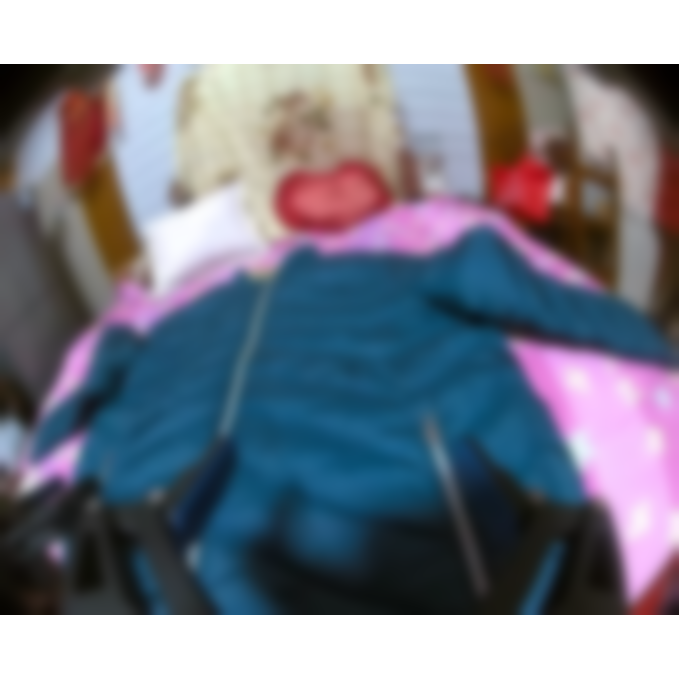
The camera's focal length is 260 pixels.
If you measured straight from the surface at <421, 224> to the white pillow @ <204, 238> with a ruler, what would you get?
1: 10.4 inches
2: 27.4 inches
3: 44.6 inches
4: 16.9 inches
2
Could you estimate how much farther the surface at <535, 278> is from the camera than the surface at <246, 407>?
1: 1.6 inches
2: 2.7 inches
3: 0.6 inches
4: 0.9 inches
1
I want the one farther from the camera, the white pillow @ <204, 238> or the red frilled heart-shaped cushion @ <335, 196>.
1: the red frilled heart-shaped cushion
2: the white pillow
1
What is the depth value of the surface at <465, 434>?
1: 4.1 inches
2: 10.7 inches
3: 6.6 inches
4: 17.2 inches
3
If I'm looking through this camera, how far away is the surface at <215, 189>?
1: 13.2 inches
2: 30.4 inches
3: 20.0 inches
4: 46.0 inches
2
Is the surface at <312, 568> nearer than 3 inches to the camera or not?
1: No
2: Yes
1
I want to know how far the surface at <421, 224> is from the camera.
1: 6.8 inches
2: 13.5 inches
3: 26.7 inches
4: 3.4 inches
3
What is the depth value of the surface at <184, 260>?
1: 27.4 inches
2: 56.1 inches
1
